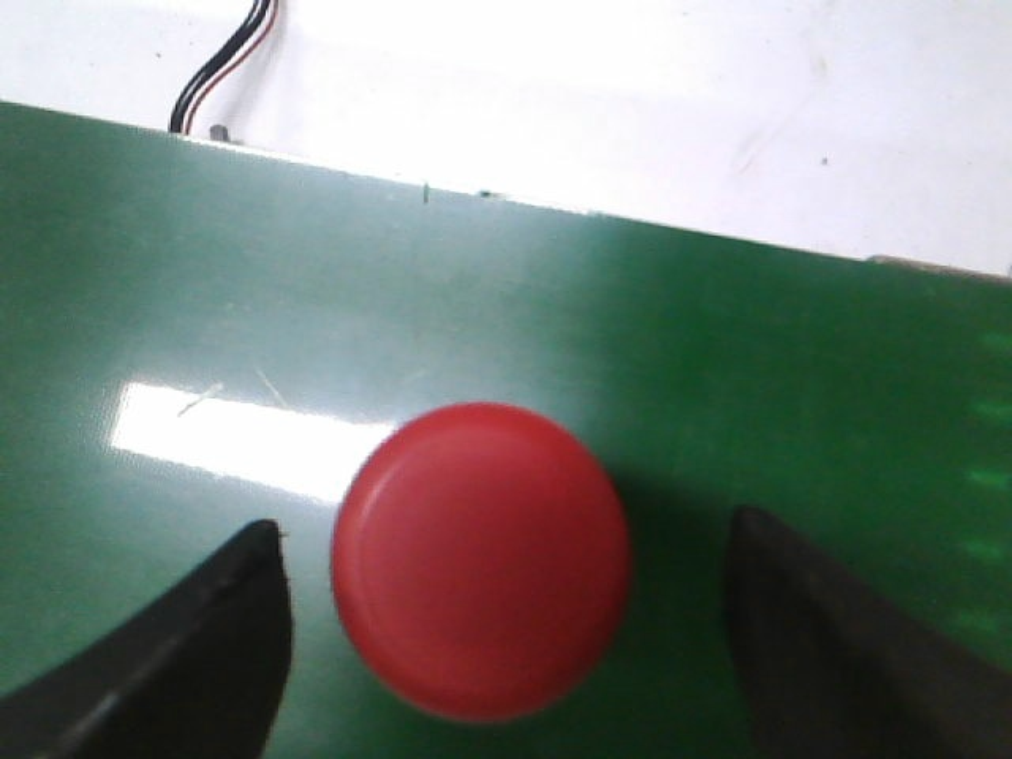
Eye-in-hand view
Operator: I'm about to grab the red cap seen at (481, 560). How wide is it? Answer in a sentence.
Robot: To fit around the red cap seen at (481, 560), the fingers should spread 4.0 cm.
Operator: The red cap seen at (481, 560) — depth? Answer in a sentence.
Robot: Looking through the camera, the red cap seen at (481, 560) is about 10.1 cm away.
